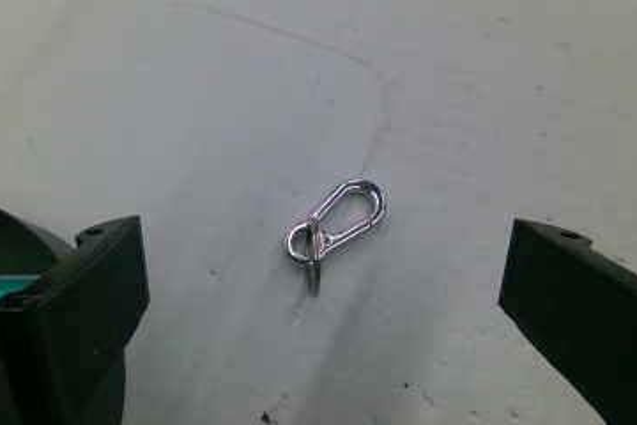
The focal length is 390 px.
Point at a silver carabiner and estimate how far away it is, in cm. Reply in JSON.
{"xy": [322, 241], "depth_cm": 15.9}
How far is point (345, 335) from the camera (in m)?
0.147
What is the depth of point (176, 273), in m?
0.157
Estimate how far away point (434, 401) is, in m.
0.139
